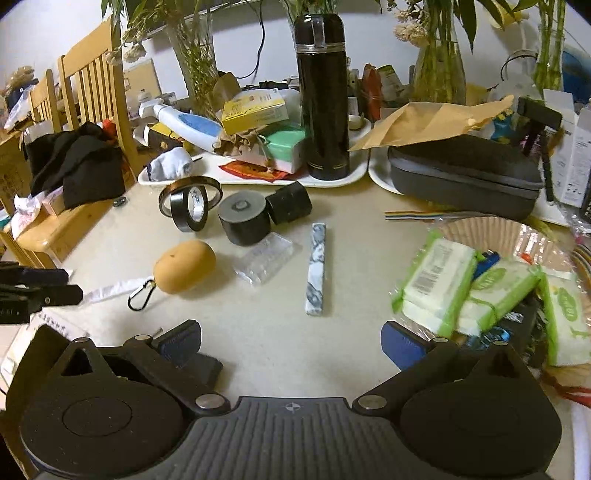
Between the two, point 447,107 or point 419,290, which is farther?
point 447,107

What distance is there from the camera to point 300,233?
32.9 cm

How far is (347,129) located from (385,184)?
9.2 cm

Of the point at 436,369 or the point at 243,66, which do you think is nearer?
the point at 436,369

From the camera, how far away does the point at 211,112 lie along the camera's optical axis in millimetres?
520

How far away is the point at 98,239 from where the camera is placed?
38.8 cm

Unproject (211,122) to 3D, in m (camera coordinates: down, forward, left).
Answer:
(-0.270, 0.495, 0.165)

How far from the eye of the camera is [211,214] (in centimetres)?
37.9

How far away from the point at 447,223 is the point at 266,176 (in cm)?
26.1

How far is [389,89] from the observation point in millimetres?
635

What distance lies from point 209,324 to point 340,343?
127 mm

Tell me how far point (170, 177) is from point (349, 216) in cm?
31.7

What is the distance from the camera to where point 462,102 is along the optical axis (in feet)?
1.20

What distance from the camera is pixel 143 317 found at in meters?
0.27

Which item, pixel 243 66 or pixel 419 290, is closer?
pixel 419 290

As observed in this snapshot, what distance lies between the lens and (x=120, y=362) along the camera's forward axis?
0.07 m

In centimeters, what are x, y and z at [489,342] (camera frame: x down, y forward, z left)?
(6.5, 16.1, -14.7)

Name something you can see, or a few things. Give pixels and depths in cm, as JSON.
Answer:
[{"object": "marbled stick", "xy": [317, 273], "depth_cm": 27.4}, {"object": "dark case", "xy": [461, 173], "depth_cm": 25.5}, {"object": "tall black flask", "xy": [323, 96], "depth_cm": 30.9}, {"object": "small black block", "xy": [207, 365], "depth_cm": 21.3}]
